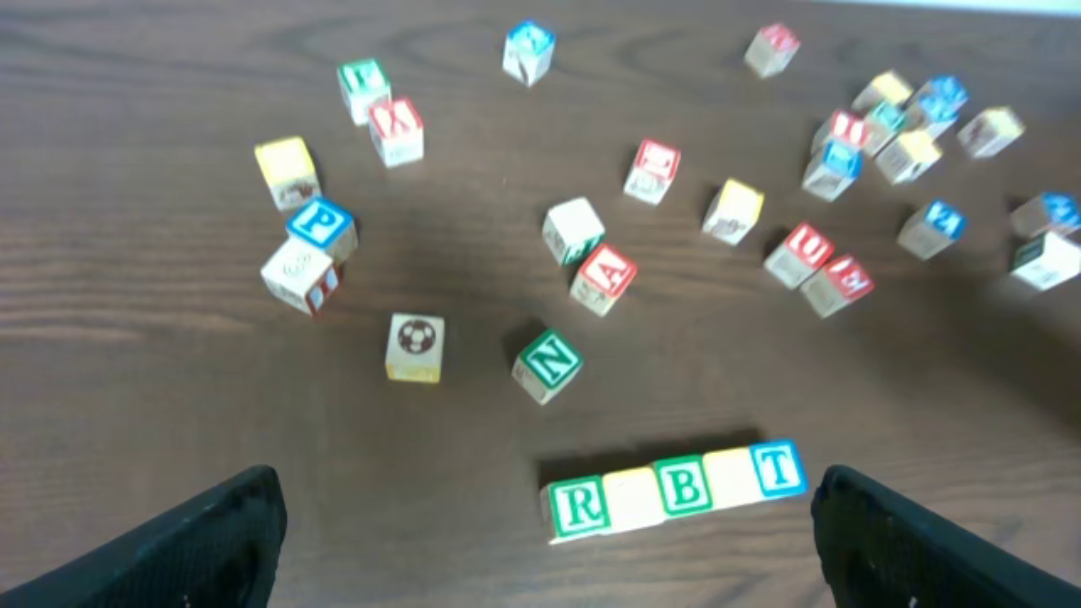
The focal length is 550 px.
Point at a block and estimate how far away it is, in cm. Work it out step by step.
Pixel: (282, 157)
Edge pixels: (265, 181), (311, 163)
Apparent size = sqrt((311 - 265)^2 + (181 - 163)^2) = 49 px
True size: about 3.0 cm
Depth = focal length * true size / apparent size = 550 * 3.0 / 49 = 33.7 cm
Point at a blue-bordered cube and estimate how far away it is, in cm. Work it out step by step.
Pixel: (531, 41)
Edge pixels: (506, 40), (550, 65)
Apparent size = sqrt((550 - 506)^2 + (65 - 40)^2) = 51 px
True size: about 4.1 cm
Depth = focal length * true size / apparent size = 550 * 4.1 / 51 = 44.2 cm
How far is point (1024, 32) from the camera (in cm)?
63.7
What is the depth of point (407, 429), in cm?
31.9
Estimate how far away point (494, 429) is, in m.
0.33
